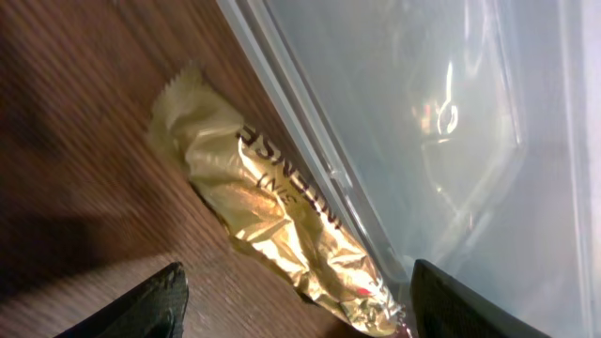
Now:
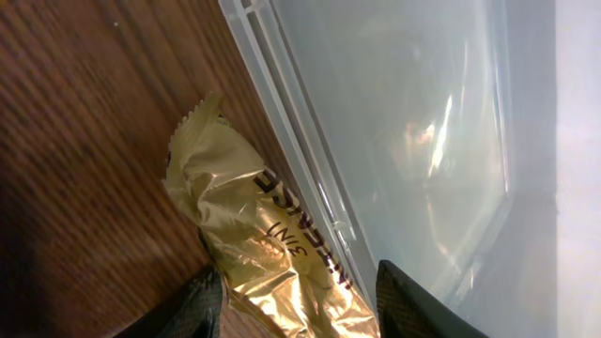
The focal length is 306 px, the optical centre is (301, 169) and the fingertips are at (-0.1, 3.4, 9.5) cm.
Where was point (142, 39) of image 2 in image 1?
[138, 12]
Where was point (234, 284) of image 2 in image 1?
[234, 230]
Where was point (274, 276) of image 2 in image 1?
[271, 224]
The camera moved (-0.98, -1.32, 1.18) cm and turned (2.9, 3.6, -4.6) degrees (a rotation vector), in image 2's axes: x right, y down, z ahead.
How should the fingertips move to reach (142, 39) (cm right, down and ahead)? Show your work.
Match in image 1: (138, 12)
Lens distortion: small
Corrected for the turn = (138, 12) rotated by (-2.9, -3.6, 4.6) degrees = (130, 13)
Parallax in y = 13 - 39 = -26 px
Pixels from centre = 13 - 169 = -156 px
Depth = (focal length * move down - pixels from centre * move ahead) / parallax = (306 * (-1.32) - (-156) * 1.18) / (-26) = (-403.92 - (-184.08)) / (-26) = -219.84 / (-26) = 8.5 cm
Right of the camera = (x - centre x) * depth / focal length = (142 - 301) * 8.5 / 306 = -4.4 cm
Down from the camera = (y - centre y) * depth / focal length = (39 - 169) * 8.5 / 306 = -3.6 cm
From the fingertips = (right, down, depth) - fingertips = (-4.4, -3.6, 8.5) - (-0.1, 3.4, 9.5) = (-4.3, -7.0, -1.0) cm
Between the fingers? no
